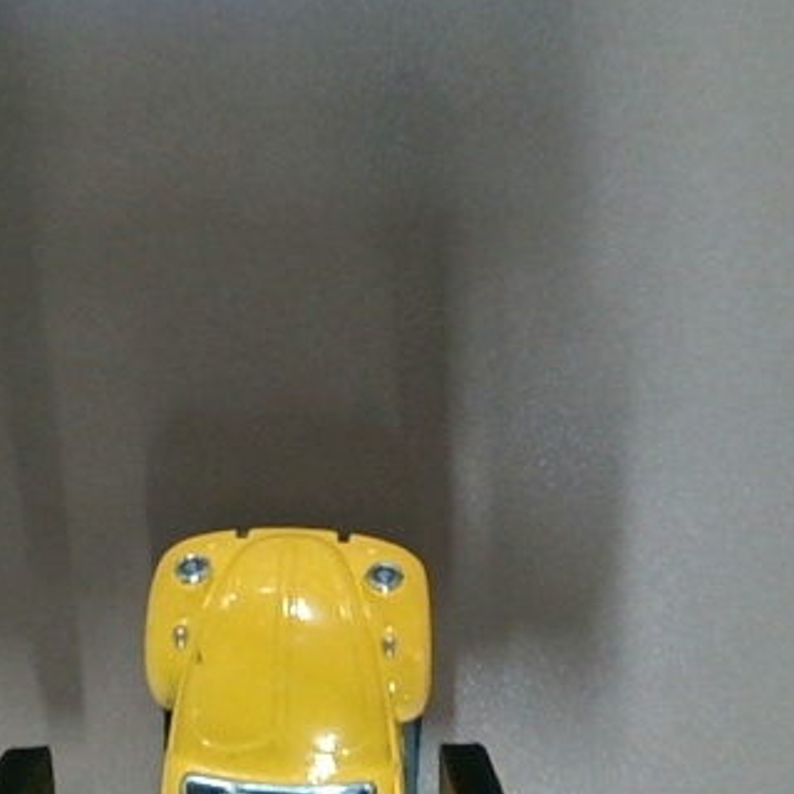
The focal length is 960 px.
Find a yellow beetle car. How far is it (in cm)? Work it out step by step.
Pixel: (286, 636)
Edge pixels: (165, 775), (413, 775)
Size in pixels = 413 − 165 = 248 px
Actual size ≈ 3.4 cm
Distance = focal length × actual size ÷ size in pixels = 960 × 3.4 ÷ 248 = 13.2 cm
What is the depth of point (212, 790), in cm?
12.8
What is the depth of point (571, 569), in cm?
16.5
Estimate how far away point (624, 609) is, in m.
0.165
